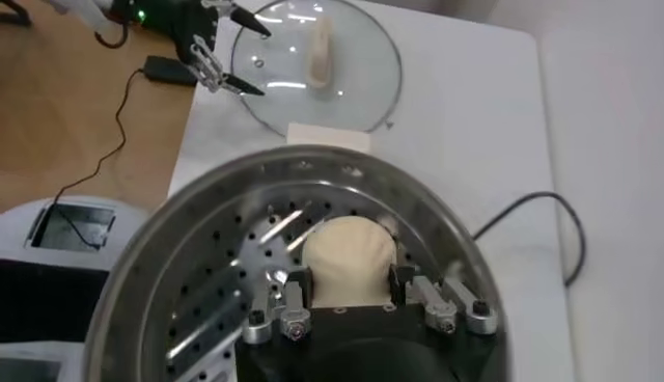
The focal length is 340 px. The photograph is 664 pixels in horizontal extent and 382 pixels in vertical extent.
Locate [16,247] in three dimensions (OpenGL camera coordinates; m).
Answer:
(-0.833, -0.131, -0.884)

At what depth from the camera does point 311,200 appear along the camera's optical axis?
34.4 centimetres

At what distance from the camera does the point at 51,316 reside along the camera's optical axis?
76.2cm

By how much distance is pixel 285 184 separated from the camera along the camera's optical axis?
334 millimetres

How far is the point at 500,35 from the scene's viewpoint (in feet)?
2.09

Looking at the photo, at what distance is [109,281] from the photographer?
0.784ft

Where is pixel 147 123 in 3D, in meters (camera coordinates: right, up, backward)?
(-0.707, 0.281, -1.283)

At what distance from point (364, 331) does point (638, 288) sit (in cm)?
43.0

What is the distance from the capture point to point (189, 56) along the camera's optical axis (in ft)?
1.29

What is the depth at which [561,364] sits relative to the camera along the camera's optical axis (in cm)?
47.6

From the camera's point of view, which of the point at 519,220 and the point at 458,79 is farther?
the point at 458,79

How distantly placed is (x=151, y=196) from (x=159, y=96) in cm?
41.4

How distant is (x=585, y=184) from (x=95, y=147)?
1.44m

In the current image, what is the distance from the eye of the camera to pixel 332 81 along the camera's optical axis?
1.815 ft

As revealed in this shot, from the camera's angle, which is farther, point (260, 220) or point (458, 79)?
point (458, 79)

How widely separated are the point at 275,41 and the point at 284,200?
347 mm

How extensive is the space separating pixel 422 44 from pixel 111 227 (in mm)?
922

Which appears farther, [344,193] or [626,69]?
[626,69]

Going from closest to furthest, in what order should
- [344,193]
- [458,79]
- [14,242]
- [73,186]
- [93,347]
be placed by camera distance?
[93,347], [344,193], [458,79], [14,242], [73,186]

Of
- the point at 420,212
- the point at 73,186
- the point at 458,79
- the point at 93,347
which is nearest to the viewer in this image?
the point at 93,347

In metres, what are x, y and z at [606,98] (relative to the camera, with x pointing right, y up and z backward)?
(0.386, 0.141, -0.481)

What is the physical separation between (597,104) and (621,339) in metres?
0.32

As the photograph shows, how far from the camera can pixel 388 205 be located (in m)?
0.34
